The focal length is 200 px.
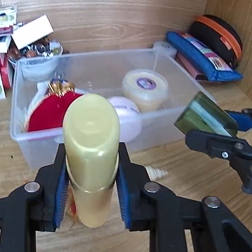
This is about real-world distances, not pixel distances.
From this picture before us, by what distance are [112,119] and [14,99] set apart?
0.581ft

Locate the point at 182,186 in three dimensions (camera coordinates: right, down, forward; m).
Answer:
(0.077, 0.082, 0.253)

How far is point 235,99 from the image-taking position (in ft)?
1.38

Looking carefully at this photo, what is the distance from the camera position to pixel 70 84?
25.4 cm

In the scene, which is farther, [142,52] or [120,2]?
[120,2]

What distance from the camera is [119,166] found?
9.9cm

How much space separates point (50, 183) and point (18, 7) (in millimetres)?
378

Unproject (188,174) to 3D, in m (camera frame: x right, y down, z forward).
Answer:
(0.089, 0.069, 0.268)

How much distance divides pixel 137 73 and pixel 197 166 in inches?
6.53

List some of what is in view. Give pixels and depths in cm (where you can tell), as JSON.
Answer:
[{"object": "clear plastic bin", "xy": [183, 80]}, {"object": "yellow bottle", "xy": [91, 145], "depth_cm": 7.7}]

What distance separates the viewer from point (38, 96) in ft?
0.83

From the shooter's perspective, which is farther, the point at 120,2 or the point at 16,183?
the point at 120,2

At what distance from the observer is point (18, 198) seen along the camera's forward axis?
0.07m

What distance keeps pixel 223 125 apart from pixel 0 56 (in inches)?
12.74

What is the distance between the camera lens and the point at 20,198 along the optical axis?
0.220 feet

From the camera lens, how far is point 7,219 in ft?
0.18

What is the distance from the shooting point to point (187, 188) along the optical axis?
25.2 cm

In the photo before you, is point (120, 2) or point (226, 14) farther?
point (226, 14)
